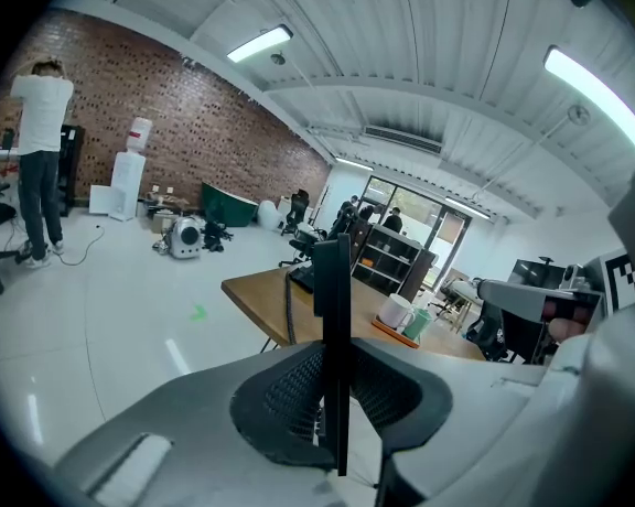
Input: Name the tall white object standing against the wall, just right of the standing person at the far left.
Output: A water dispenser
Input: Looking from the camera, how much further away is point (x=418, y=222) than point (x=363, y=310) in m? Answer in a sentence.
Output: Point (x=418, y=222) is farther by 3.51 m.
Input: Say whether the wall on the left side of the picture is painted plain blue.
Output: No, it's brick.
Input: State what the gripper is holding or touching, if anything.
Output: Nothing that can be seen
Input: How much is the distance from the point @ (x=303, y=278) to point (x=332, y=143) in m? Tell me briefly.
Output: About 4.65 m apart.
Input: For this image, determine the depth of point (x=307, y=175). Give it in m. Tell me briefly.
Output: Maybe 4.32 m.
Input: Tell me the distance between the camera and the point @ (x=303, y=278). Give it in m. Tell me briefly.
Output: Roughly 0.56 m.
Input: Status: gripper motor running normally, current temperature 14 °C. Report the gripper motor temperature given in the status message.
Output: The gripper motor temperature is 14 °C.
